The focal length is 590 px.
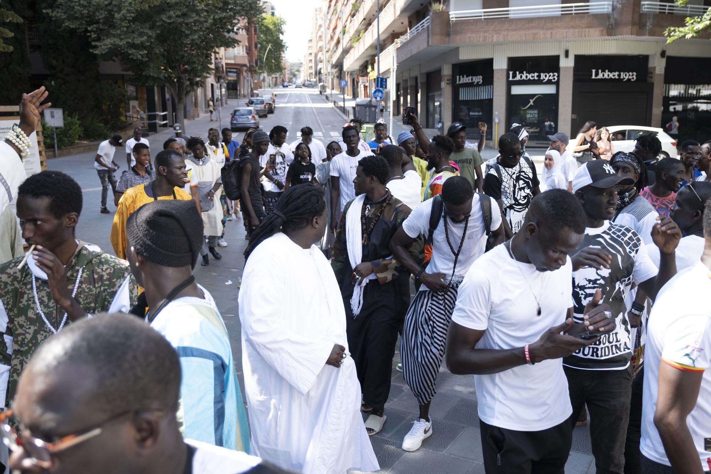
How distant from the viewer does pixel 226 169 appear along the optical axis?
8.60 metres

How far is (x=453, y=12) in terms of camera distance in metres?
26.8

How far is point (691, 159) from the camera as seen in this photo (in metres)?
6.89

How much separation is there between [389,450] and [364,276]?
1251 mm

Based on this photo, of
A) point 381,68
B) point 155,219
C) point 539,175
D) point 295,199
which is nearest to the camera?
point 155,219

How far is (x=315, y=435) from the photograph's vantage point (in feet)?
9.46

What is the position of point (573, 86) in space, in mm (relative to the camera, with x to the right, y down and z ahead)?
(9959, -6862, 26906)

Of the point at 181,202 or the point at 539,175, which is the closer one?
the point at 181,202

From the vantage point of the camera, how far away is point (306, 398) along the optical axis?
291 centimetres

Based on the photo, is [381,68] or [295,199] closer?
[295,199]

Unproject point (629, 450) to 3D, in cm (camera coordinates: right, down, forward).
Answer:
(161, 125, 345)

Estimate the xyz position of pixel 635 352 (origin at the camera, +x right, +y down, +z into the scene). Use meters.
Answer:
(2.07, 0.85, 4.34)

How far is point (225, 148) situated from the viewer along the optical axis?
1338 centimetres

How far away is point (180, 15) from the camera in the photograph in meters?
26.0

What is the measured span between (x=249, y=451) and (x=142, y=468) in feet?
4.02

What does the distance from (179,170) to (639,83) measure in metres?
27.3

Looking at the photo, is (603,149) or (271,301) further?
(603,149)

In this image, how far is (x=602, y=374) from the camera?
10.2 ft

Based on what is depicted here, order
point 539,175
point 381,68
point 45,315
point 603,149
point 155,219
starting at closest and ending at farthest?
point 155,219
point 45,315
point 603,149
point 539,175
point 381,68

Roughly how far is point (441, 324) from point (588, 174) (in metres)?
1.48

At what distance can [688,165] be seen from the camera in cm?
697

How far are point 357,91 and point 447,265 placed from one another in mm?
71232

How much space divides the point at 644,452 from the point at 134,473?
2077mm
